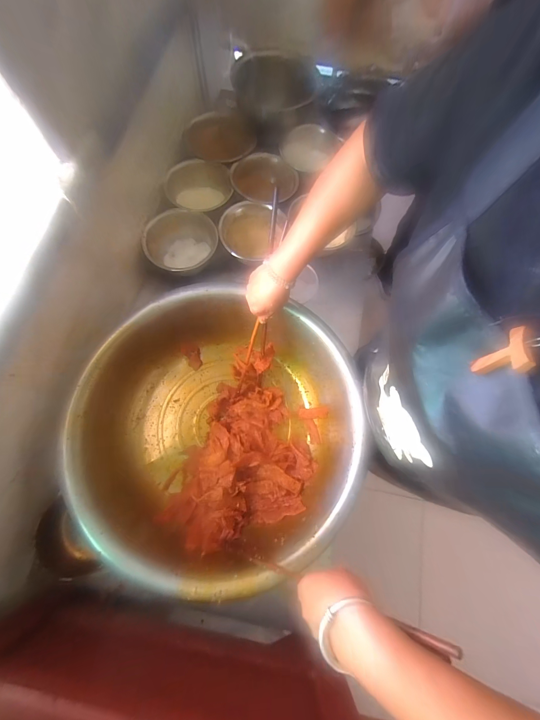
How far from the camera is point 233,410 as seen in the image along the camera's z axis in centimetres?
65.4

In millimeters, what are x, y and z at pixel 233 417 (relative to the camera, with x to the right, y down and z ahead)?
(-85, 133, 655)

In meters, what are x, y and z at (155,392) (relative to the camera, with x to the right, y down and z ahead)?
(-0.279, 0.080, 0.685)

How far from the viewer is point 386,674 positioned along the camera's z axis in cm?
24.4

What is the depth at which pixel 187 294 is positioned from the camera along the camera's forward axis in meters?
0.585

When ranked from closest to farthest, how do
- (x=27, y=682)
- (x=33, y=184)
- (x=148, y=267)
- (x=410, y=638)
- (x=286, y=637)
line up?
1. (x=410, y=638)
2. (x=27, y=682)
3. (x=33, y=184)
4. (x=286, y=637)
5. (x=148, y=267)

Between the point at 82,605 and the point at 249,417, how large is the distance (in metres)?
0.479

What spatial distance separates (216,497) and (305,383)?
321 mm

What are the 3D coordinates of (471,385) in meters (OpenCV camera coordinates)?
(0.139, 0.018, 0.193)

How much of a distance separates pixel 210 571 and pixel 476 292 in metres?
0.540

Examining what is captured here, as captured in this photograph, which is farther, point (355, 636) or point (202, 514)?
point (202, 514)

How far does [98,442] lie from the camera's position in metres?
0.533

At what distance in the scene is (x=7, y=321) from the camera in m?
0.506

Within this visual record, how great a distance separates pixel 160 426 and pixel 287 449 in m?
0.303

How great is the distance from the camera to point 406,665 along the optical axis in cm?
24.2

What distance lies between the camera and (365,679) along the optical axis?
253mm

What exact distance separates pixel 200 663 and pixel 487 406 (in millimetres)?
607

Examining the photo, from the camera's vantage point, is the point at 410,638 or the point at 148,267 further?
the point at 148,267

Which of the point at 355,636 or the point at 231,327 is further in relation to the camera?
the point at 231,327

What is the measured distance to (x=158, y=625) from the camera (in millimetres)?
525

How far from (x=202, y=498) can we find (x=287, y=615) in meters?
0.332

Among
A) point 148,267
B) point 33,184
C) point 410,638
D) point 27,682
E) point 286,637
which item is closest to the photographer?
point 410,638

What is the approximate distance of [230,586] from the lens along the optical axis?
44.5 cm
